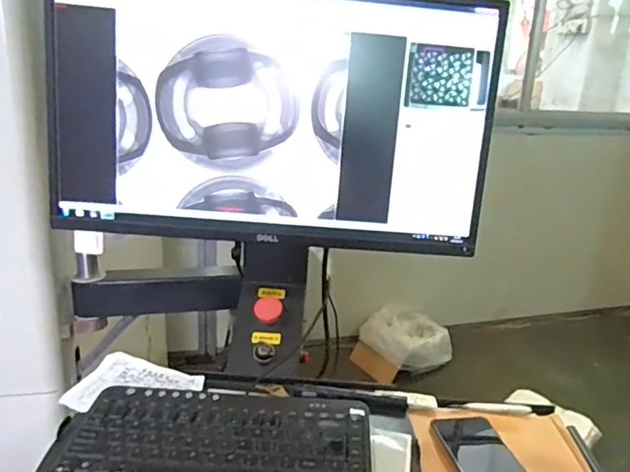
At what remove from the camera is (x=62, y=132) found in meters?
0.670

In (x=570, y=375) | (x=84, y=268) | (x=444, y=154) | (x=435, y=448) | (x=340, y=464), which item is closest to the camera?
(x=340, y=464)

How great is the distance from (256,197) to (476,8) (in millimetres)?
360

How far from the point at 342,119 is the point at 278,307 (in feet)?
0.957

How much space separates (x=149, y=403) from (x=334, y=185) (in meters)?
0.341

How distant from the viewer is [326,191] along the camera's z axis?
0.684 meters

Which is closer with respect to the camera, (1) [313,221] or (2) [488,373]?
(1) [313,221]

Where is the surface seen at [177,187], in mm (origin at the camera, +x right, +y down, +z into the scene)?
(-175, -63, 685)

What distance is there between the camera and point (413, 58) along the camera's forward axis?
2.096ft

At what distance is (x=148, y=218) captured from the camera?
70.0 centimetres

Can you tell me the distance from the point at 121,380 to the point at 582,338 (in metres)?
2.266

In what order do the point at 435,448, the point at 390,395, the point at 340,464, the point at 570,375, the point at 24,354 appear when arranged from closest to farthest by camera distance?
the point at 340,464, the point at 435,448, the point at 390,395, the point at 24,354, the point at 570,375

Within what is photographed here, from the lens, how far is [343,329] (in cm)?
231.7

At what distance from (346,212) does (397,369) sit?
4.969 ft

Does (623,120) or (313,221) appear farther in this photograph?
(623,120)

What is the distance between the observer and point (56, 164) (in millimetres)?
686

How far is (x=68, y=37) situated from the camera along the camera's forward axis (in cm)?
63.3

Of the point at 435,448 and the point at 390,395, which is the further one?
the point at 390,395

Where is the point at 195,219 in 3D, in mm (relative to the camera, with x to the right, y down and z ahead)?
(-154, -22, 697)

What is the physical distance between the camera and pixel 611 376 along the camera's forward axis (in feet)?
7.293

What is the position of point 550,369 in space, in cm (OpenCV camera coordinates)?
(102.7, 58.1, 227.8)

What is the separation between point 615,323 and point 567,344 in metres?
0.302

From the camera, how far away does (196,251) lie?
0.919 meters
